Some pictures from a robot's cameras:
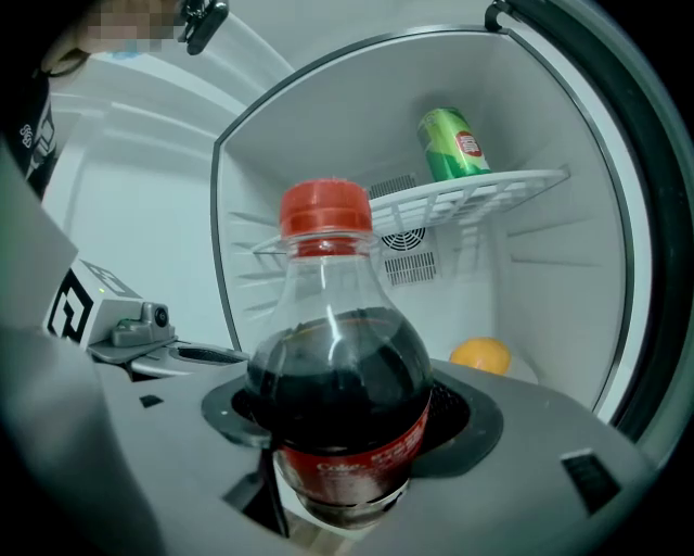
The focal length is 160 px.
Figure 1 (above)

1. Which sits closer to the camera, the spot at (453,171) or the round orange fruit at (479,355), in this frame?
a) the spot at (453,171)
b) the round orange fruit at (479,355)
a) the spot at (453,171)
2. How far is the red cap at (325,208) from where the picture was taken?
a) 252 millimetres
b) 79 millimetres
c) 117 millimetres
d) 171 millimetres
b) 79 millimetres
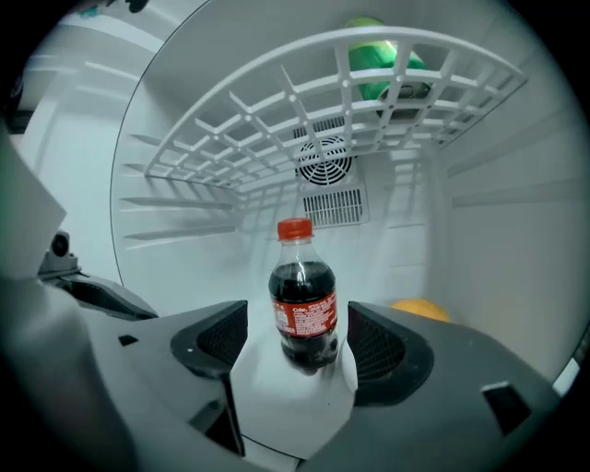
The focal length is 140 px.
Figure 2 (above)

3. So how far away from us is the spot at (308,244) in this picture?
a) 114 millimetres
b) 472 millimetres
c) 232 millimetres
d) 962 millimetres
a) 114 millimetres
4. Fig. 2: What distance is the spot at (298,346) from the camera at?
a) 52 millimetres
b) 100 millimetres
b) 100 millimetres
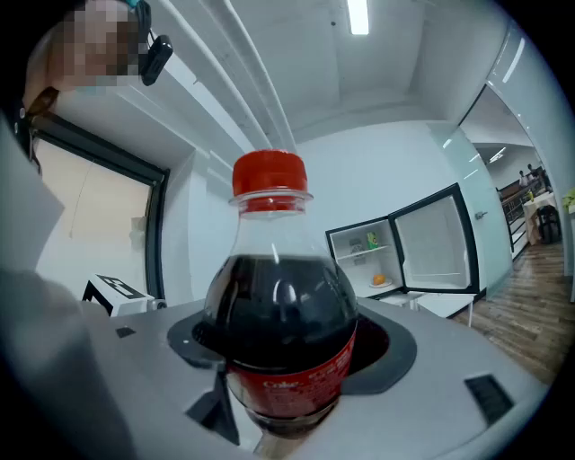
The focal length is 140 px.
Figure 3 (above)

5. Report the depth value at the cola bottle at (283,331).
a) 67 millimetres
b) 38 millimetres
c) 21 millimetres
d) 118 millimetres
a) 67 millimetres
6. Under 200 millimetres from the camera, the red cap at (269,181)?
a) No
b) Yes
b) Yes
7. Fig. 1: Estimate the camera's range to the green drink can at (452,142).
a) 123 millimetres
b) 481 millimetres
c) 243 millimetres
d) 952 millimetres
a) 123 millimetres
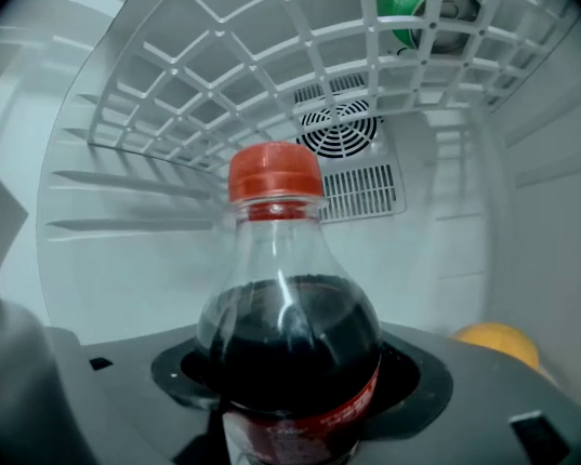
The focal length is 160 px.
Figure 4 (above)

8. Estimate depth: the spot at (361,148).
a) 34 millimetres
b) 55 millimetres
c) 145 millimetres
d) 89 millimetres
c) 145 millimetres
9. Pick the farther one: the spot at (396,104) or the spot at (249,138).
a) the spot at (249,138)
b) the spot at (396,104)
a) the spot at (249,138)
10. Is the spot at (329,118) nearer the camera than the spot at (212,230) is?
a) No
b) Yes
b) Yes
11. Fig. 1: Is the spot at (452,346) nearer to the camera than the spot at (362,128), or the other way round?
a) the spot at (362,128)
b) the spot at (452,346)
a) the spot at (362,128)
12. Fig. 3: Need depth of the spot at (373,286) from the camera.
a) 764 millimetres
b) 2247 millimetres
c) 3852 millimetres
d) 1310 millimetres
a) 764 millimetres
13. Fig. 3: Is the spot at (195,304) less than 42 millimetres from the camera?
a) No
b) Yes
a) No
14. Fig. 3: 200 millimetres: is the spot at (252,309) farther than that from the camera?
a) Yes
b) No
b) No
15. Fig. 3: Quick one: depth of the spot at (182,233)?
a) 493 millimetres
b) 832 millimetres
a) 493 millimetres
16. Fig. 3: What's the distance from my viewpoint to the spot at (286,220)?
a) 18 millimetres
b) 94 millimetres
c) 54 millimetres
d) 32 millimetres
b) 94 millimetres
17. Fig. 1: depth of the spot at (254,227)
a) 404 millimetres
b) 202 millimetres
b) 202 millimetres
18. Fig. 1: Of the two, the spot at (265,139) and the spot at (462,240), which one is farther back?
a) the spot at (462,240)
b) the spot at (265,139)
a) the spot at (462,240)
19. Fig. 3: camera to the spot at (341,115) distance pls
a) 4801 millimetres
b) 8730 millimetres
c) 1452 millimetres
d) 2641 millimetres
c) 1452 millimetres
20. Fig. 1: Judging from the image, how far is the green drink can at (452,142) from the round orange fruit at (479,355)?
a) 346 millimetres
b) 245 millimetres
b) 245 millimetres
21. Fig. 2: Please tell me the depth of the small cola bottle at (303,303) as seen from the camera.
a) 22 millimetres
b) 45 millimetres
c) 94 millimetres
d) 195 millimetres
c) 94 millimetres
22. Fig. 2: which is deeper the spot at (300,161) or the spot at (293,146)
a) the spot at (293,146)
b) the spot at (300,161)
b) the spot at (300,161)
